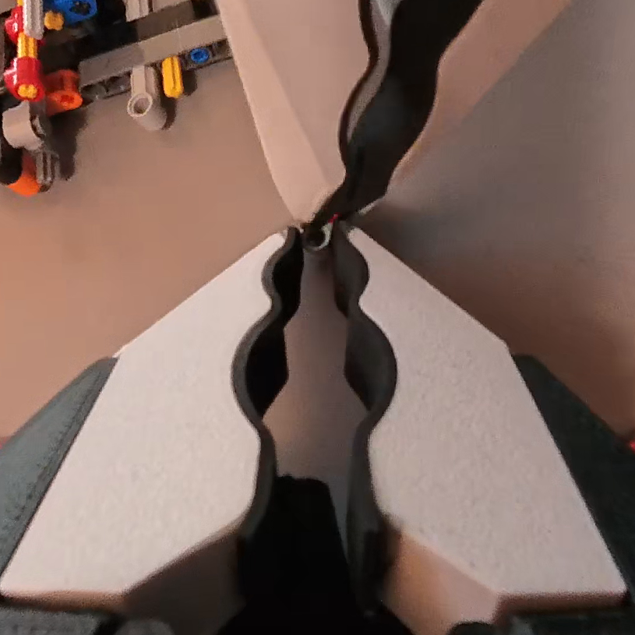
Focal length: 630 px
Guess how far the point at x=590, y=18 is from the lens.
Maybe 5.9 in.

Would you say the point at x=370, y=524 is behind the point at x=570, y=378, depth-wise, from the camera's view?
no

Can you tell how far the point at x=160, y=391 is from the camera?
Close to 3.5 in.

